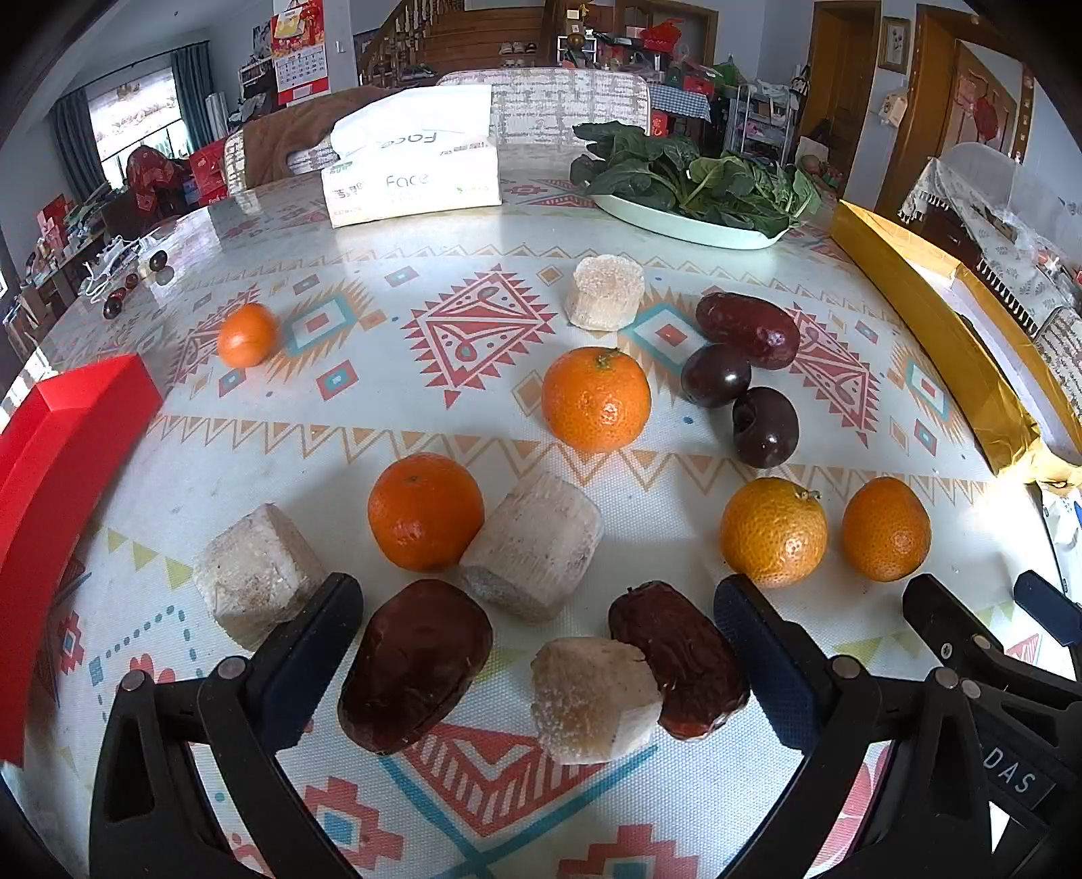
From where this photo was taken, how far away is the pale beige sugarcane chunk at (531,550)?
about 3.7 inches
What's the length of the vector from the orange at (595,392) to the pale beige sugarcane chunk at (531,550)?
about 2.1 inches
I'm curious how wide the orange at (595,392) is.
about 1.4 inches
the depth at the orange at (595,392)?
about 4.9 inches
